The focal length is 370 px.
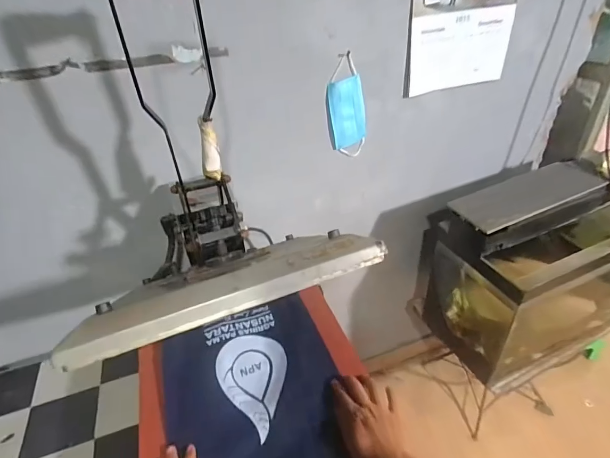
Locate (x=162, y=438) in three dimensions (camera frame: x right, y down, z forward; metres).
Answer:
(-0.232, 0.341, 0.599)

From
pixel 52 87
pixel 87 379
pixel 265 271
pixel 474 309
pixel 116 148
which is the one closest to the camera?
pixel 265 271

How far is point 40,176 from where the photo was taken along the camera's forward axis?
1.008 metres

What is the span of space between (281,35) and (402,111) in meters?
0.376

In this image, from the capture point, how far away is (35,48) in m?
0.676

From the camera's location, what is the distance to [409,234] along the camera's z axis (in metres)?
1.780

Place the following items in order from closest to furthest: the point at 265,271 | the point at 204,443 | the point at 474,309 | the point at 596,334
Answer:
the point at 265,271 < the point at 204,443 < the point at 474,309 < the point at 596,334

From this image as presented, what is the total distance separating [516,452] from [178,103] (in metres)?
1.704

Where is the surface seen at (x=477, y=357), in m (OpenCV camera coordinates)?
(0.535, 0.398, 1.139)

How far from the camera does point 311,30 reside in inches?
35.88

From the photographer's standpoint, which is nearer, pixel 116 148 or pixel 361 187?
pixel 116 148

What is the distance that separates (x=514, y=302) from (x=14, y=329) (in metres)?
1.310

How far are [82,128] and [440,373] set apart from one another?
167.1cm

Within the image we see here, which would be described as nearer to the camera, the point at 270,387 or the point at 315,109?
the point at 270,387

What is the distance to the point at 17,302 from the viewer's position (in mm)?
1004

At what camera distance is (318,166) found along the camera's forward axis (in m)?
1.119

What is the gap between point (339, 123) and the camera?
0.950 metres

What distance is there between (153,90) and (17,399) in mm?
808

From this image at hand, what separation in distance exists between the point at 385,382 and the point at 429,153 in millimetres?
1028

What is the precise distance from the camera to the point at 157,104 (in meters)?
0.786

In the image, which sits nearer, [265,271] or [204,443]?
[265,271]

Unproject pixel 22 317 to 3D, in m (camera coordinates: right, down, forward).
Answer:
(-0.771, 0.240, 1.003)

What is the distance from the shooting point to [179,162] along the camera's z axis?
2.803 feet
